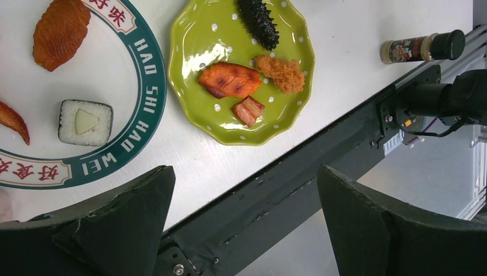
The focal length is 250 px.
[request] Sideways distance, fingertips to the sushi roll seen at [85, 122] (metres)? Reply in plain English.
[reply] Centering the tool tip on the sushi roll seen at [85, 122] calls for a sideways translation of 0.147 metres to the left.
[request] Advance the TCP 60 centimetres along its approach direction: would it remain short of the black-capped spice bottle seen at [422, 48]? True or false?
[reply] false
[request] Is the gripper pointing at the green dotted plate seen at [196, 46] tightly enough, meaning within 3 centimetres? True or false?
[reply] false
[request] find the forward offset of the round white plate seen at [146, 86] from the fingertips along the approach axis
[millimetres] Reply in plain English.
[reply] Measured along the approach axis, the fingertips are short of the round white plate seen at [146, 86] by 128 millimetres.
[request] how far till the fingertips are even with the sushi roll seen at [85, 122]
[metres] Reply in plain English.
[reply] Projected onto the approach axis, the distance from the fingertips to the sushi roll seen at [85, 122] comes to 0.077 metres.
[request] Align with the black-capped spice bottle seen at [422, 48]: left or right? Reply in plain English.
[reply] In this image, the black-capped spice bottle seen at [422, 48] sits on the gripper's right.
